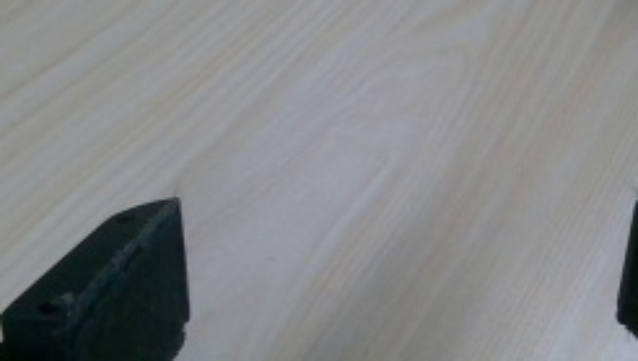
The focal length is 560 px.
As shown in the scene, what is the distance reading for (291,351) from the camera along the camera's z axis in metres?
0.189

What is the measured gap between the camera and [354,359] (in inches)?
7.38

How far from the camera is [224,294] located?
198mm

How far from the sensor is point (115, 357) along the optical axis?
2.86 inches

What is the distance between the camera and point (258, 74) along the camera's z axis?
243mm

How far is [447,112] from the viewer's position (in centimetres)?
23.6

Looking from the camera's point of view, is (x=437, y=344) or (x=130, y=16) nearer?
(x=437, y=344)

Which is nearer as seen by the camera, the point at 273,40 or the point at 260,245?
the point at 260,245

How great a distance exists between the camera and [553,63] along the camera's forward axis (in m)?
0.250

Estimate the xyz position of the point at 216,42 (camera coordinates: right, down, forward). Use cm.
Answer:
(-4.4, -6.0, 25.1)

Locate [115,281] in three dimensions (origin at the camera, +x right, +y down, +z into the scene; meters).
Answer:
(-0.026, 0.013, 0.074)

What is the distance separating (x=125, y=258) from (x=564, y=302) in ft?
0.556

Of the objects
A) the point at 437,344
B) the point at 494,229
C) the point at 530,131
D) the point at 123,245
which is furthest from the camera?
the point at 530,131

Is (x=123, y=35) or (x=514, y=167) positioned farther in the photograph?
(x=123, y=35)

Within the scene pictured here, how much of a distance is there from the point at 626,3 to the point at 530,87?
0.079 meters

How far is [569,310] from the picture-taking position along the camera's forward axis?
0.196m

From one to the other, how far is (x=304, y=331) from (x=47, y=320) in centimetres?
13.6

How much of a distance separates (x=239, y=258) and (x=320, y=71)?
90 millimetres

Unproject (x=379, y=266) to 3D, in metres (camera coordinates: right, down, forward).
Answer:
(0.022, 0.031, 0.203)

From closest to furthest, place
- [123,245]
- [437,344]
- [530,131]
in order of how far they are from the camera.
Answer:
[123,245], [437,344], [530,131]

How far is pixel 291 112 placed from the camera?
0.234m

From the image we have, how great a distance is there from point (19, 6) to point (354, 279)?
0.631 feet

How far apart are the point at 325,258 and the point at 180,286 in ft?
0.377
